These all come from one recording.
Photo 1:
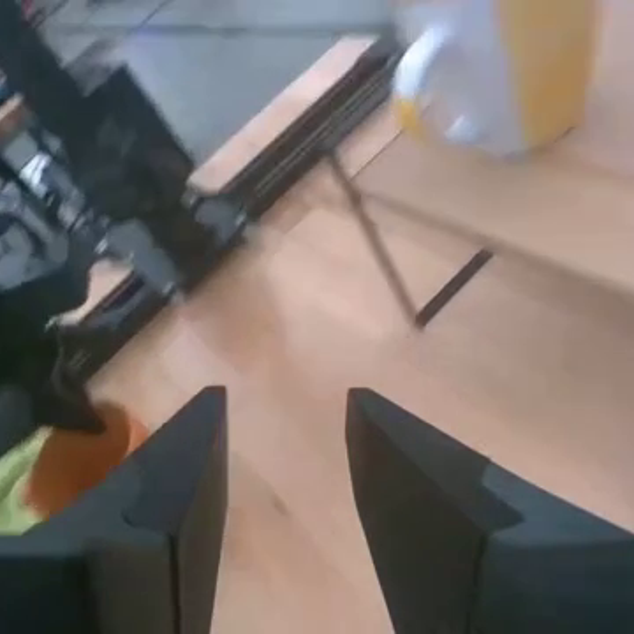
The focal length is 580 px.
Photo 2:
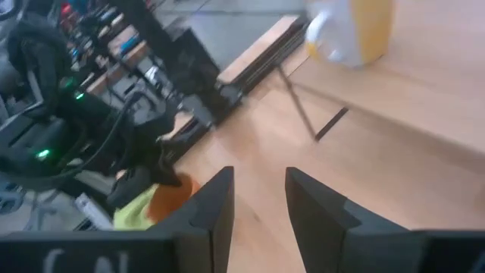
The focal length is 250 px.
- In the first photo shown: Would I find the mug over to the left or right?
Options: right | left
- right
